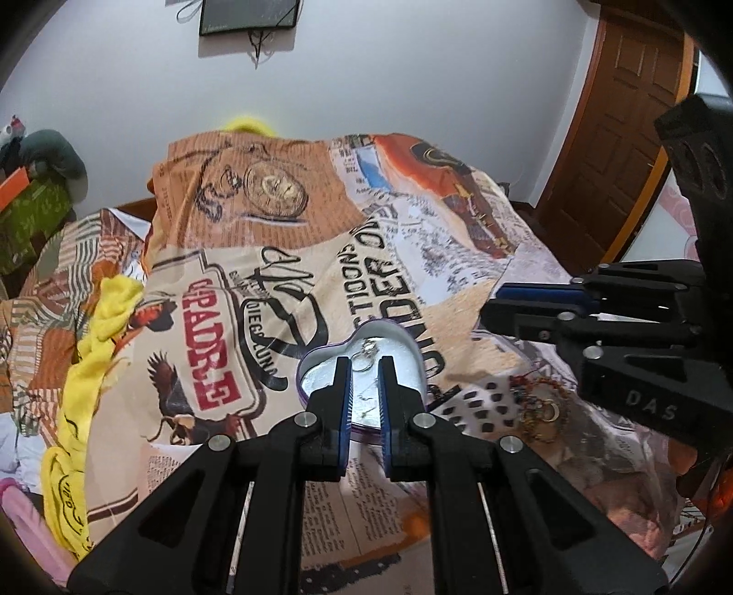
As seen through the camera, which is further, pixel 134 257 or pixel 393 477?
pixel 134 257

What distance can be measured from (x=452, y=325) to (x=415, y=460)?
0.214 m

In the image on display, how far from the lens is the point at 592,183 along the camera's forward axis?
1351 millimetres

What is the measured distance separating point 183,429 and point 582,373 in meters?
0.243

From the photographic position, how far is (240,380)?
0.215 meters

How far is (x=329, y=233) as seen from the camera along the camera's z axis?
0.466m

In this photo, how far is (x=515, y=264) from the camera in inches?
14.58

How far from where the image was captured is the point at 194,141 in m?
0.461

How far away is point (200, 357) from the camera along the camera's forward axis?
8.05 inches

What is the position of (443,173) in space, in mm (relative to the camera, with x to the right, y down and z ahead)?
(181, -290, 610)

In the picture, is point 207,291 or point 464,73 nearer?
point 207,291

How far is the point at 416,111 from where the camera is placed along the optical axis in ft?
4.028

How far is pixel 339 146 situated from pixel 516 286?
0.697 meters

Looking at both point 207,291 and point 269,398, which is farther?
point 207,291

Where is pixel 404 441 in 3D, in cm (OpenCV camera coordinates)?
(1.1, 4.3, 7.3)

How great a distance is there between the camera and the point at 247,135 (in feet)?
1.720

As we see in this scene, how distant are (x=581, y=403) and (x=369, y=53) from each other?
4.676ft

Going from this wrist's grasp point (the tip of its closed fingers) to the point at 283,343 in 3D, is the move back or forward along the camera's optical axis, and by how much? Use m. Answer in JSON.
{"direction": "forward", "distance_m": 0.111}

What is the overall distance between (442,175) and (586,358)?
0.628m

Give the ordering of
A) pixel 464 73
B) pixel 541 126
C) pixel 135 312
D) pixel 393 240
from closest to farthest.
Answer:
pixel 135 312, pixel 393 240, pixel 464 73, pixel 541 126

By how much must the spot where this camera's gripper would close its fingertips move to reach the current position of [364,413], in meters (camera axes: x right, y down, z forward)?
(-0.002, 0.053, 0.064)

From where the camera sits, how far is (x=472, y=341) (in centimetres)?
24.3

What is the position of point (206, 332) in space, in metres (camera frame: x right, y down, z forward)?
(-0.144, 0.033, 0.221)

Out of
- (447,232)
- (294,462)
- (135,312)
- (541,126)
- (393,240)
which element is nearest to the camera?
(294,462)

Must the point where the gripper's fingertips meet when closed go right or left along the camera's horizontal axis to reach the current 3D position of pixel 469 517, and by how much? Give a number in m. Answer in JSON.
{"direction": "right", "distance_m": 0.022}

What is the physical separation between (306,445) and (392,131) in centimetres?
151.7

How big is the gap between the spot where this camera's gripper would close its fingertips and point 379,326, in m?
0.108
